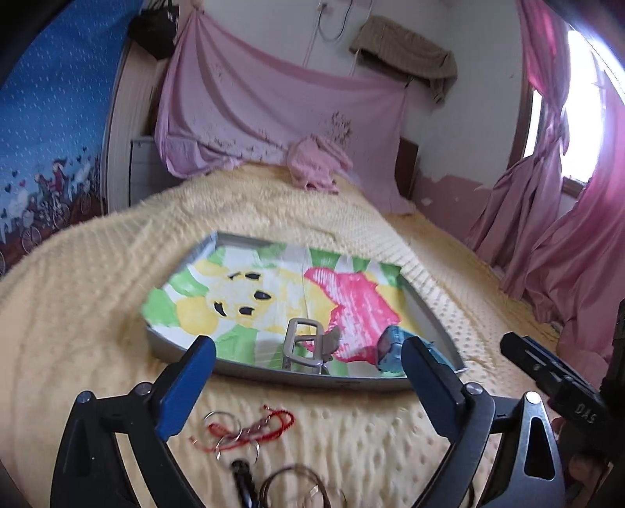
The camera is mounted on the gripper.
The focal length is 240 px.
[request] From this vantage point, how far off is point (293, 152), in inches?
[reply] 46.0
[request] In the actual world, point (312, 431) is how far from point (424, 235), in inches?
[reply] 47.0
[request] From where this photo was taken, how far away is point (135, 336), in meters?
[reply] 0.184
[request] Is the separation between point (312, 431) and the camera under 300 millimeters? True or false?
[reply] True.
